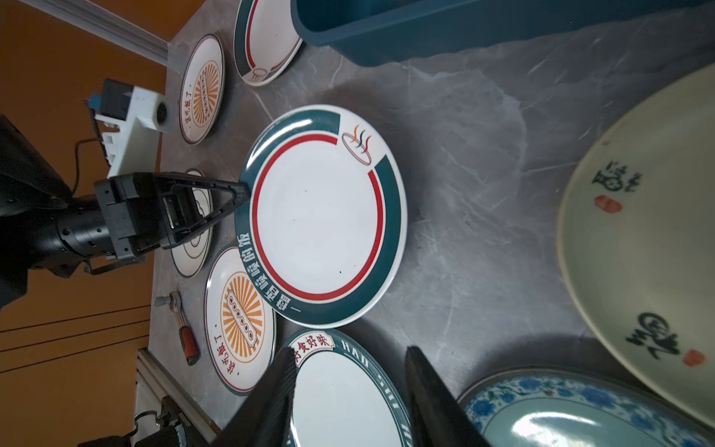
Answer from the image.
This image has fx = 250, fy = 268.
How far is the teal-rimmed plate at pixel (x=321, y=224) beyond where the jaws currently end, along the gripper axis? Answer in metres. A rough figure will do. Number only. 0.14
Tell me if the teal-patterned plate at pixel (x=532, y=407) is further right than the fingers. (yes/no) Yes
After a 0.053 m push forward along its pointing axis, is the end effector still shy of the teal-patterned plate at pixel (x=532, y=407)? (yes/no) No
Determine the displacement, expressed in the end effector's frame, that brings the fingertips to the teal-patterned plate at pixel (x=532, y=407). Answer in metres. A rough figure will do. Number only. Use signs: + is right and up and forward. 0.11, -0.08, 0.02
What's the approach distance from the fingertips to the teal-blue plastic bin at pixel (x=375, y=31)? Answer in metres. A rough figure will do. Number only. 0.13
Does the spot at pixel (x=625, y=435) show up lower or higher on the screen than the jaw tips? Lower
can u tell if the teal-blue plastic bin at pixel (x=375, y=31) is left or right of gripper right
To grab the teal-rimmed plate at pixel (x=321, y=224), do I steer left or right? left
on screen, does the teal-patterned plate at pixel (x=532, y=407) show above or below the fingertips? Below
